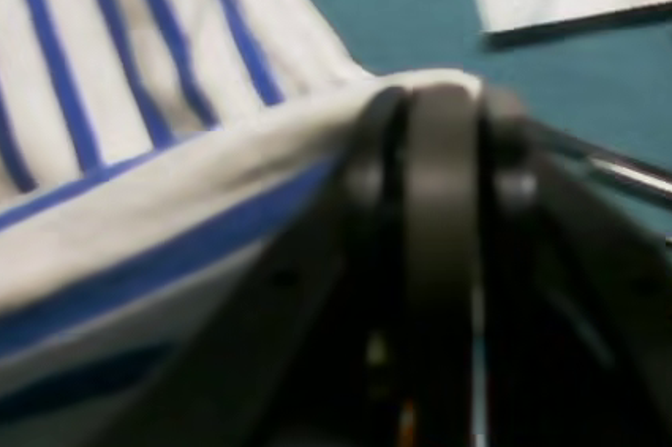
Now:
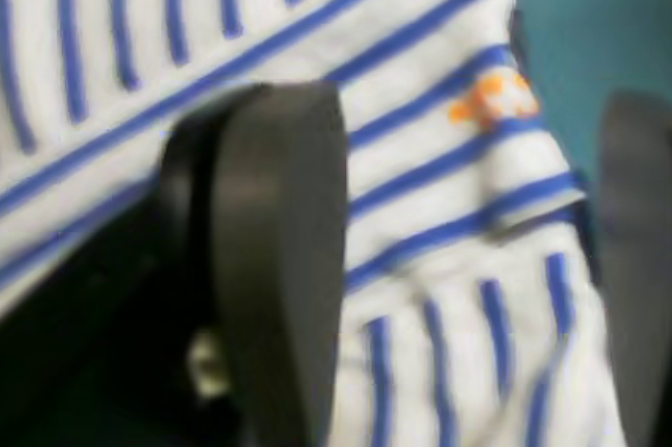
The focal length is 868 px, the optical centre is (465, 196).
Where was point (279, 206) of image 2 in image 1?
moved
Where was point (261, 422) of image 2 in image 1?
on the gripper
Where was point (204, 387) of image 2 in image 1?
on the gripper
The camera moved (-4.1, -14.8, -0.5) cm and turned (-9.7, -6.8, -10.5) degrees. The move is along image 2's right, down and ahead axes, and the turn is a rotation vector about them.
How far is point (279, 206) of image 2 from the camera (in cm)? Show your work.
Match in image 1: it moved, so can't triangulate
Depth ≈ 8.5 cm
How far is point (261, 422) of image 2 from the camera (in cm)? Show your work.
Match in image 1: it moves with the camera, so can't triangulate
Depth ≈ 9.2 cm
